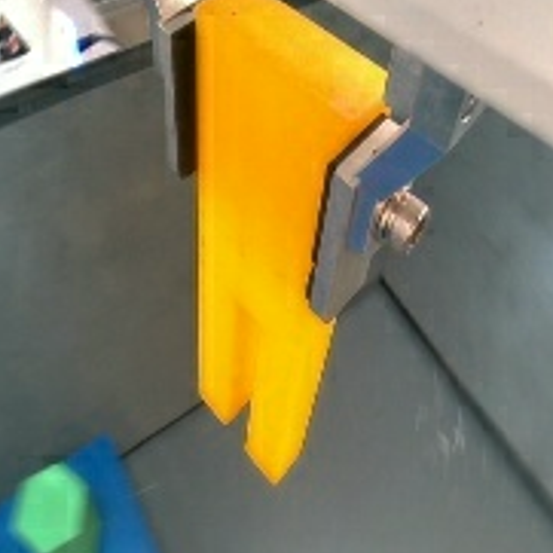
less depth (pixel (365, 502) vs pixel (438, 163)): pixel (365, 502)
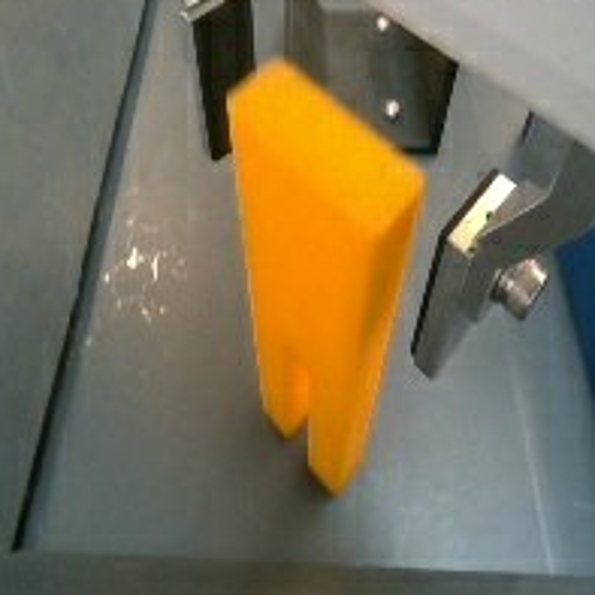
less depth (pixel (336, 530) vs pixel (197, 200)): pixel (336, 530)
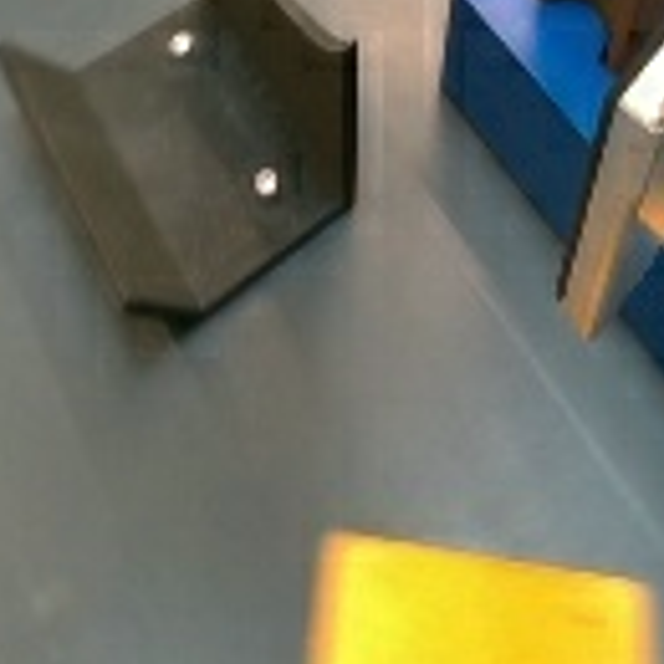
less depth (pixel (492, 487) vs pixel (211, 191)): pixel (492, 487)
